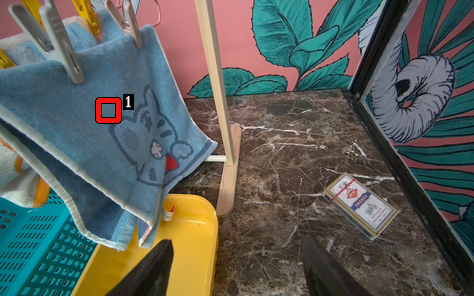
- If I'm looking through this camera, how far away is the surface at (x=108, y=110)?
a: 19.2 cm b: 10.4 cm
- a
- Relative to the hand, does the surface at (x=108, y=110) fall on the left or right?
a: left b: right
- a
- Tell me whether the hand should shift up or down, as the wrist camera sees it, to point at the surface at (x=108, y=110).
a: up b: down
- a
